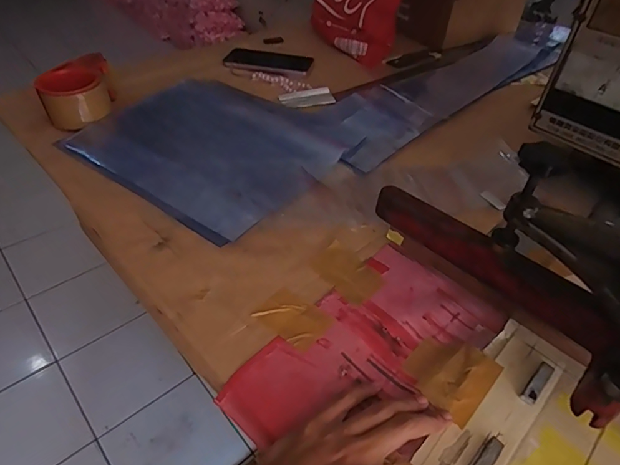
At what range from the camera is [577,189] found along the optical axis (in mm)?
582

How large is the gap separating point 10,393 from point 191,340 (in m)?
1.15

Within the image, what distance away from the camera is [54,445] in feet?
3.64

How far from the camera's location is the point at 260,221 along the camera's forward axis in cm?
47.4

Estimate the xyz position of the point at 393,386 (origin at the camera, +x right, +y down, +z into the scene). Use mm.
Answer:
(70, 130, 359)

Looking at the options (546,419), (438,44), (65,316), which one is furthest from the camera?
(65,316)

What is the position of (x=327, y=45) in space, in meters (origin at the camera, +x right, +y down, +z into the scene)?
(0.036, -0.380, 0.864)

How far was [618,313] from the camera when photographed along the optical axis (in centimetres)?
27.6

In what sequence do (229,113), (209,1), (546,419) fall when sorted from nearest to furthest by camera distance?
(546,419) < (229,113) < (209,1)

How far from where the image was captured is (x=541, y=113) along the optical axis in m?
0.54

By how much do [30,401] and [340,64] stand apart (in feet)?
3.98

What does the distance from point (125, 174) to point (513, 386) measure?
0.47 metres

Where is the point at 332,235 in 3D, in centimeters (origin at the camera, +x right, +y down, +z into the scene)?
(2.6, 0.3, 48.0)

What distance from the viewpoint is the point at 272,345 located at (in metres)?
0.38

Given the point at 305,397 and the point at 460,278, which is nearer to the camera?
the point at 305,397

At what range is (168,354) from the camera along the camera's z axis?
131.2 centimetres

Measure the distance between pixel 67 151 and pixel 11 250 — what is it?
135.6cm

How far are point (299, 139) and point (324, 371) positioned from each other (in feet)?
1.10

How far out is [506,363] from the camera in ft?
1.23

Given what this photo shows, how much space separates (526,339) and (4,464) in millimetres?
1271

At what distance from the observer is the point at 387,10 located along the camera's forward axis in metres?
0.79

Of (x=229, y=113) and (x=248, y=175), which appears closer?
(x=248, y=175)

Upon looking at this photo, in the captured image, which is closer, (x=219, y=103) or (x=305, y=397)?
(x=305, y=397)
